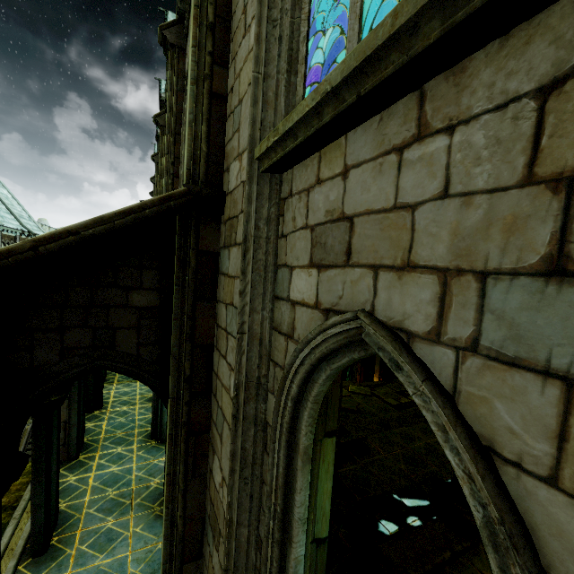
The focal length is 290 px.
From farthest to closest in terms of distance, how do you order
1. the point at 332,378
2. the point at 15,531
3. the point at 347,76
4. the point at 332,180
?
the point at 15,531 > the point at 332,378 > the point at 332,180 > the point at 347,76

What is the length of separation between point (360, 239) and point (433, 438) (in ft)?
41.9

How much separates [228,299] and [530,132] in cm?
315

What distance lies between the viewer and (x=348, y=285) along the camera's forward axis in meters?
2.03

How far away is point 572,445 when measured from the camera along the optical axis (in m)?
0.95

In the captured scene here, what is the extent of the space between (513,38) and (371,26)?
168 inches

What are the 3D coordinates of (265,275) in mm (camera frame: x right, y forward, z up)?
(-233, 3170, 124)

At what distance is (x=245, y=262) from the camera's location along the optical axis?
3.17 meters

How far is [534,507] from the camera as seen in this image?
1042mm

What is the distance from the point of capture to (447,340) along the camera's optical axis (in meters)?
1.35

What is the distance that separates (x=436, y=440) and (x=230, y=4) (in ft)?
46.3

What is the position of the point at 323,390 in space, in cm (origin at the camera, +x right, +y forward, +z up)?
(34, 267, -96)

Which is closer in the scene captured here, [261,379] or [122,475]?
[261,379]

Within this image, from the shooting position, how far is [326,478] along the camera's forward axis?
4055mm

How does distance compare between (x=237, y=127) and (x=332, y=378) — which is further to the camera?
(x=237, y=127)

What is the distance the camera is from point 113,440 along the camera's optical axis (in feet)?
31.3

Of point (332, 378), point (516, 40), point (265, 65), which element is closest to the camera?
point (516, 40)

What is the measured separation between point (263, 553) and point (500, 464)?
3.09 m

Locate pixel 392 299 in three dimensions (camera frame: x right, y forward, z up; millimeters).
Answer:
(612, 1667, -70)

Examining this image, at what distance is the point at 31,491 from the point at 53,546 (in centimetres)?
141

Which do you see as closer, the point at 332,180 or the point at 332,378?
the point at 332,180

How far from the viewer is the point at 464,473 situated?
1.28 m

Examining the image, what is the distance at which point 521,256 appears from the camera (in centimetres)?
110
